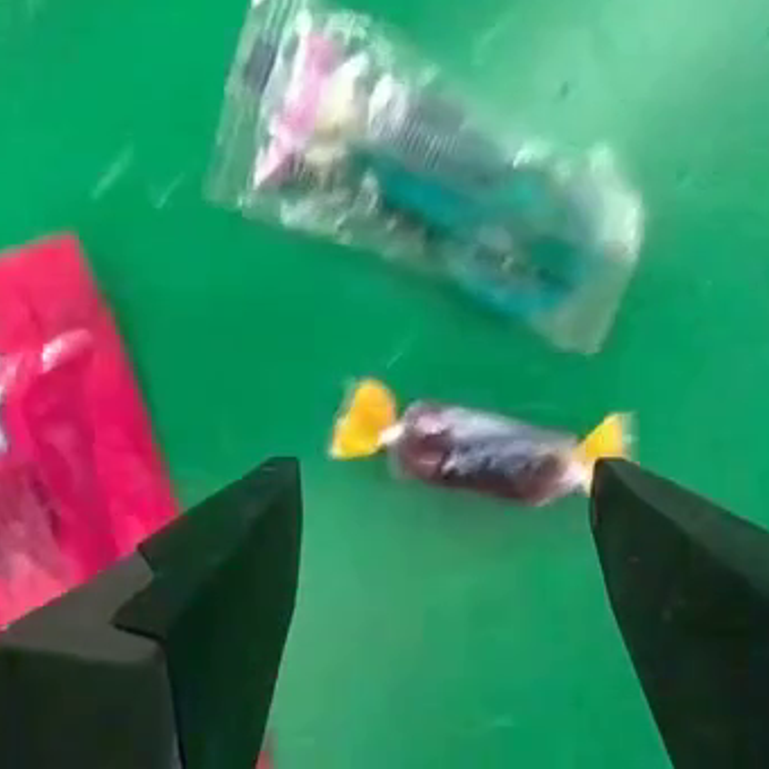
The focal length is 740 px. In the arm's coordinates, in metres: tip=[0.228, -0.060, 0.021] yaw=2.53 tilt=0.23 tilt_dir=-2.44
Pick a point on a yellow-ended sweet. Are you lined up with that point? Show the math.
Yellow-ended sweet: at (482, 446)
Where the gripper would land: (433, 444)
Offset right in the picture: about 0.010 m
Offset up in the picture: about 0.000 m
Picture right, in the arm's axes = (cos(yaw), sin(yaw)) = (cos(2.53), sin(2.53)) = (-0.819, 0.574)
Picture up, in the arm's axes = (-sin(yaw), cos(yaw)) = (-0.574, -0.819)
Move = offset right * picture right + offset up * picture up = 0.010 * (-0.819, 0.574) + 0.000 * (-0.574, -0.819) = (-0.008, 0.006) m
Goal = tip + move = (0.228, -0.060) + (-0.008, 0.006) = (0.220, -0.054) m
Distance to move = sqrt((-0.008)^2 + 0.006^2) = 0.010 m
Lined up (within 0.02 m)? 0.010 < 0.02, so yes
